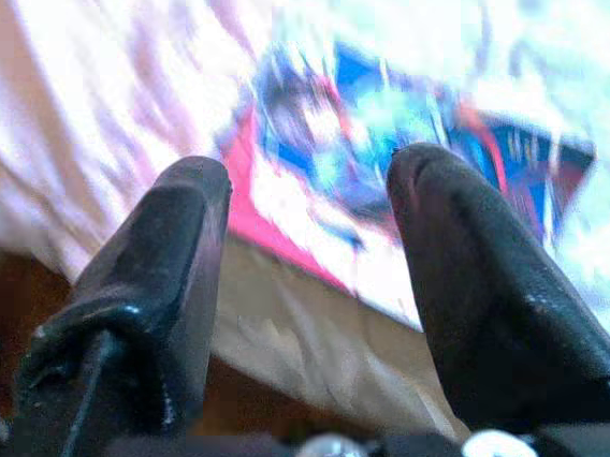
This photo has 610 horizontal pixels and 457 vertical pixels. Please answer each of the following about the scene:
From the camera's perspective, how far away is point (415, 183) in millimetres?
85

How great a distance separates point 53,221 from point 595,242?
340 mm

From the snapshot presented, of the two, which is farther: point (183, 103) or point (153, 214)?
point (183, 103)

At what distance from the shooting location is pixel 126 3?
249 mm

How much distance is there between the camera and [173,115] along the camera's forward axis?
0.856 feet

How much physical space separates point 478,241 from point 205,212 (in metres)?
0.043

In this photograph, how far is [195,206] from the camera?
0.227ft

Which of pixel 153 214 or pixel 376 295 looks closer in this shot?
pixel 153 214

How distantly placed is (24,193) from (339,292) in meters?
0.212

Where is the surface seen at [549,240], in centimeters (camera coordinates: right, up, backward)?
(14.7, -0.8, -25.9)

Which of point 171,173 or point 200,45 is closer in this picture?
point 171,173

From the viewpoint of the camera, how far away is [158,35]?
0.843ft

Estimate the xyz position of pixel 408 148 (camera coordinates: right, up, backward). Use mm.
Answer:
(22, 17, -92)

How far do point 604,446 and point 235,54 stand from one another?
0.268m

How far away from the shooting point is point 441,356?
75 millimetres

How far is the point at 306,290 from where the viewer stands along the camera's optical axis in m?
0.287

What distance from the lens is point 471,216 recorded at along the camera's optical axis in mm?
66

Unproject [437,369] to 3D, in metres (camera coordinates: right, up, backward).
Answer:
(0.023, -0.025, -0.076)

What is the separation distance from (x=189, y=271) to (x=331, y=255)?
210 mm

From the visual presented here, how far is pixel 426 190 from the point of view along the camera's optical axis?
3.12 inches
